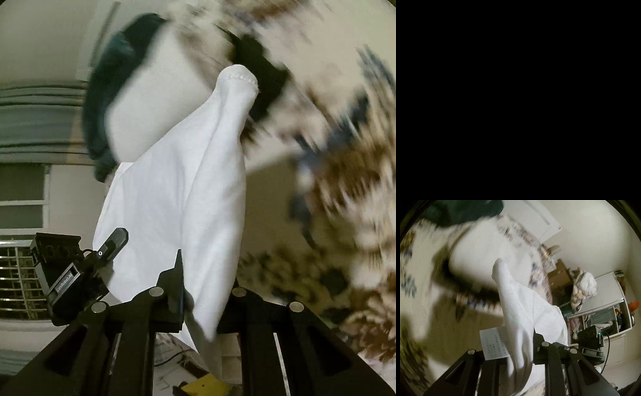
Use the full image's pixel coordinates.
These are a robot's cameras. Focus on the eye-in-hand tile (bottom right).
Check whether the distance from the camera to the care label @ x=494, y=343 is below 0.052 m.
nope

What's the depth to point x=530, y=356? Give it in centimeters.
Roughly 7.1 cm from the viewpoint.

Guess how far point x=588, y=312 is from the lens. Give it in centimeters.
Roughly 218.1 cm.

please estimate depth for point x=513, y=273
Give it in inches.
Around 9.9 in.

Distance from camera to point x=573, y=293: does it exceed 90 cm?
yep

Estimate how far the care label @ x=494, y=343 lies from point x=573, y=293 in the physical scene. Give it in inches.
Straight line: 74.7 in.

